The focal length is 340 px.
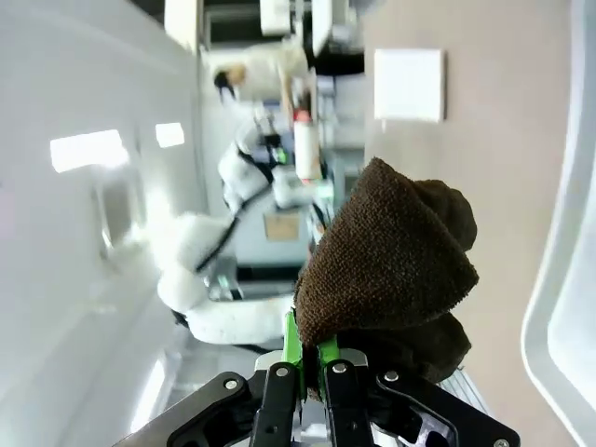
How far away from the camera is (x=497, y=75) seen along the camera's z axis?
12.48 inches

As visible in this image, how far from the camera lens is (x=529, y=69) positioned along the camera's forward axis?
0.260 m

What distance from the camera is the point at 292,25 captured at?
13.710 ft

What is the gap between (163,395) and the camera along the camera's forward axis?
3230 millimetres

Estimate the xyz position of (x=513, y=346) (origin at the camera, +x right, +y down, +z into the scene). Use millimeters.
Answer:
(242, 131, 312)

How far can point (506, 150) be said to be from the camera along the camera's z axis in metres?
0.324

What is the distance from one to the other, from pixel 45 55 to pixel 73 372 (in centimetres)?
216.7

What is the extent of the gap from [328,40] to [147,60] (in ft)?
8.814

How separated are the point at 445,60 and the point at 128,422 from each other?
3.303 metres

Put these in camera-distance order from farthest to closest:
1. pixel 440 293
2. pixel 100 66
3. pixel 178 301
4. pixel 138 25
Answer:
pixel 138 25
pixel 100 66
pixel 178 301
pixel 440 293

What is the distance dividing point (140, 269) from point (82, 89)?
1.861 meters

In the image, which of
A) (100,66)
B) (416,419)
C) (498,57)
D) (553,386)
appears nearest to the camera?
(416,419)

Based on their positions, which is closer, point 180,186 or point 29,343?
point 29,343

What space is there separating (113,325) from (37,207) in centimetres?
130.0

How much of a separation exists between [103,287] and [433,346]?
9.571 ft

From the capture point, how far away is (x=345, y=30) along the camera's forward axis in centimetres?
157.9

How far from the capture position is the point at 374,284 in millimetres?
111

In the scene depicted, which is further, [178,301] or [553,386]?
[178,301]

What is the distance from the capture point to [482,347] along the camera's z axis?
1.236 ft

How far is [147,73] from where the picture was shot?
10.922ft

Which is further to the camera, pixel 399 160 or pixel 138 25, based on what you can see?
pixel 138 25

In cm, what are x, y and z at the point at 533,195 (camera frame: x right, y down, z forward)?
(23.7, -3.5, 28.4)

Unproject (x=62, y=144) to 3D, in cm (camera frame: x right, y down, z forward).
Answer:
(-165.1, -59.8, 194.2)
